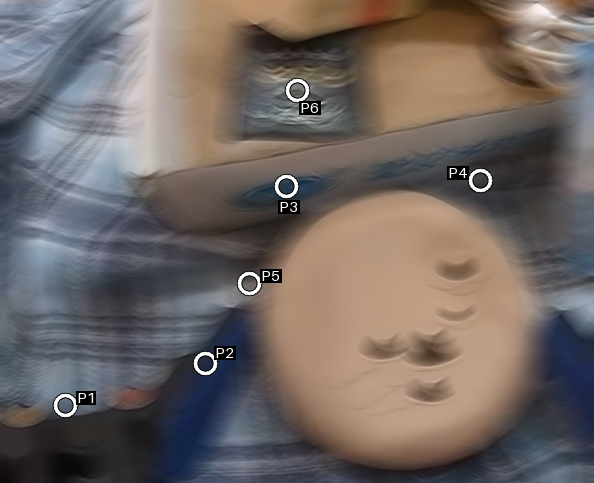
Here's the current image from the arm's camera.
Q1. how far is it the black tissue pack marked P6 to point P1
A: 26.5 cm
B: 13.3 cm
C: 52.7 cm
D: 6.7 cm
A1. B

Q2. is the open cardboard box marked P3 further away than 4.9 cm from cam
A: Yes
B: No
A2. A

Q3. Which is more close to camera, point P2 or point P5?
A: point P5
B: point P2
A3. B

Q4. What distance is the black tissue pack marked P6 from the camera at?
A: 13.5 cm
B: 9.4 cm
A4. A

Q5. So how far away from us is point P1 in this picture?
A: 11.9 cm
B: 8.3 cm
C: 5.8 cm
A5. A

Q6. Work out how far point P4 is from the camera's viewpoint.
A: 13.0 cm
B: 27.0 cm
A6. A

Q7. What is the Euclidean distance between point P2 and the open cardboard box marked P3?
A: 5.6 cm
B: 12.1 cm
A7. A

